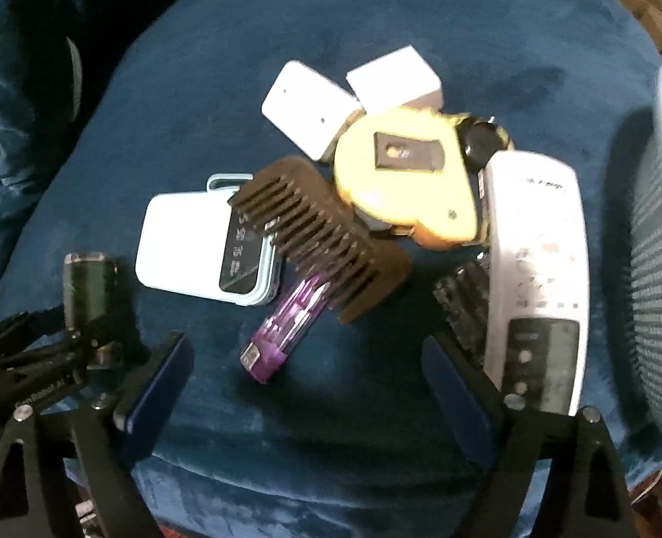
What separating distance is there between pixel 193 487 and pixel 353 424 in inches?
6.78

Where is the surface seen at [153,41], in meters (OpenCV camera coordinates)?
(-0.315, -0.417, 0.381)

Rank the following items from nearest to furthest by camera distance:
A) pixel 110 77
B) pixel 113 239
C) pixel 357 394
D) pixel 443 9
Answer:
pixel 357 394 < pixel 443 9 < pixel 113 239 < pixel 110 77

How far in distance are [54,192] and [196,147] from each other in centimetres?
33.7

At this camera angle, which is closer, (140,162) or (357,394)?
(357,394)

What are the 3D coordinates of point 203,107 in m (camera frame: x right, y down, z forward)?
(-0.153, -0.198, 0.320)

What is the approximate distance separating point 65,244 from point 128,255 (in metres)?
0.17

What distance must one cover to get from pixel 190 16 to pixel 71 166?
34.4 centimetres

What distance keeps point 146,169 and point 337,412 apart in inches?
13.58

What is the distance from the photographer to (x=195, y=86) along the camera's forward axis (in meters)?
0.33

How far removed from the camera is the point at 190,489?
0.22 meters

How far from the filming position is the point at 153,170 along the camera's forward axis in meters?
0.32

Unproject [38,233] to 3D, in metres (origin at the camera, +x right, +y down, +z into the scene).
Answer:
(-0.511, -0.058, 0.360)

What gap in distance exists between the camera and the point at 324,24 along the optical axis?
0.31 m

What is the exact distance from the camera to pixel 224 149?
299 mm

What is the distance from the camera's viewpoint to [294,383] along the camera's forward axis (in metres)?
0.22

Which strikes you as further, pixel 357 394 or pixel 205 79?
pixel 205 79

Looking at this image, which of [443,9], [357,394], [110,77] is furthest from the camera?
[110,77]

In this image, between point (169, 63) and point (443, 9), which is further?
point (169, 63)

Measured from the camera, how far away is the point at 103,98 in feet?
1.25

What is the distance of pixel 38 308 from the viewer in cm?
32.5

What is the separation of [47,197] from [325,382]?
22.42 inches

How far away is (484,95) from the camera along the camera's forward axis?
0.21m
